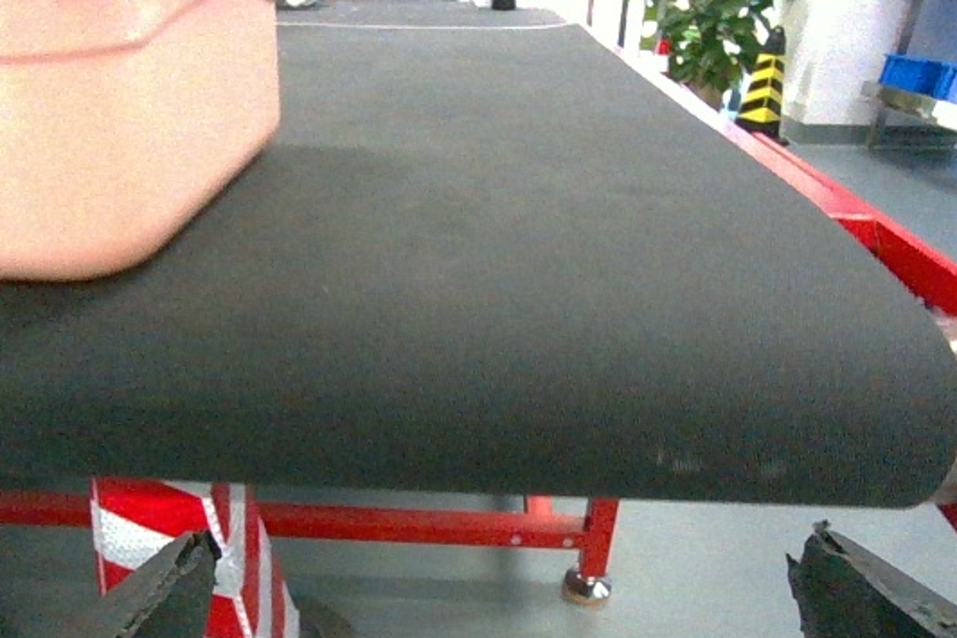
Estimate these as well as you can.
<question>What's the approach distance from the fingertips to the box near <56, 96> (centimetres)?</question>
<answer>21 centimetres forward.</answer>
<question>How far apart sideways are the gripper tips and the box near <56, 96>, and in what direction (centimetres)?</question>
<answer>Around 16 centimetres left.</answer>
